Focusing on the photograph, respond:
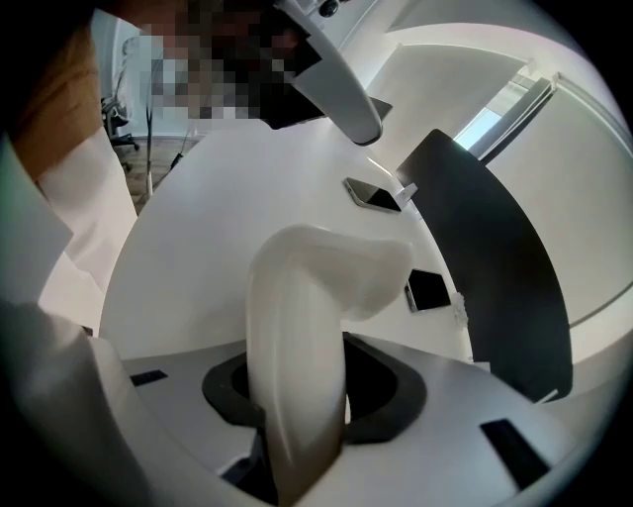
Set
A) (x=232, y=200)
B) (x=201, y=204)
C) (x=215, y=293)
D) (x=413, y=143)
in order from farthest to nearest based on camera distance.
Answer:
1. (x=413, y=143)
2. (x=232, y=200)
3. (x=201, y=204)
4. (x=215, y=293)

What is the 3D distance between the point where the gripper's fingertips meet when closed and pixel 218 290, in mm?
80

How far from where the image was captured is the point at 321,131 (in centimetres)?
47.6

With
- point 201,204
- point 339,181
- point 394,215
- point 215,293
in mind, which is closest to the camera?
point 215,293

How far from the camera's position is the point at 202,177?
15.4 centimetres

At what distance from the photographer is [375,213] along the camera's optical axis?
291 millimetres

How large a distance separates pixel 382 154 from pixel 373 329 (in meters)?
1.054

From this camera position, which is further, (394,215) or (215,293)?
(394,215)

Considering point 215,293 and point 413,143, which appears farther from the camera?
point 413,143

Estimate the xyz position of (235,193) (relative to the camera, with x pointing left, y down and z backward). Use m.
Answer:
(0.103, -0.078, -0.167)

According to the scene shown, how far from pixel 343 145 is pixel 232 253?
1.890 feet

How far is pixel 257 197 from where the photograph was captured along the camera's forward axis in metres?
0.179

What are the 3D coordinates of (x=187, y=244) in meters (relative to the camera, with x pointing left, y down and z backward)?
(0.123, -0.011, -0.115)

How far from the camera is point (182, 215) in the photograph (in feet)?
0.405

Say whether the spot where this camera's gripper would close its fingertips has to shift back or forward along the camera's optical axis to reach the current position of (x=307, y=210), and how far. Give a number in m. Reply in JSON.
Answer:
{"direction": "forward", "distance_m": 0.100}

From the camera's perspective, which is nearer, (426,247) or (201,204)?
(201,204)

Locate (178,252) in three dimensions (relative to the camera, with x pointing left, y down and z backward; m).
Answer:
(0.127, -0.003, -0.108)

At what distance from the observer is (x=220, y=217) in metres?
0.143

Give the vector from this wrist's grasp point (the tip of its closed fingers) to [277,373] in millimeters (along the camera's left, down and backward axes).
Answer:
(11, 1, 50)

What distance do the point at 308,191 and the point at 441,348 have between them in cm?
36.1

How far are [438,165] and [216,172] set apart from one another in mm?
574

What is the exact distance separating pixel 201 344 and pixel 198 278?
53mm

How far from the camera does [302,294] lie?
7.4 cm

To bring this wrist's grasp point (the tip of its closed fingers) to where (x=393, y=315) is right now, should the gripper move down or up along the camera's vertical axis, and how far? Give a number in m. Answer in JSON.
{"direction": "down", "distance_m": 0.028}

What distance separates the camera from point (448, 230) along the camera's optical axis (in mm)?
328

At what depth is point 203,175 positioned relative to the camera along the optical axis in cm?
15.6

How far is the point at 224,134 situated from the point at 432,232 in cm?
57.0
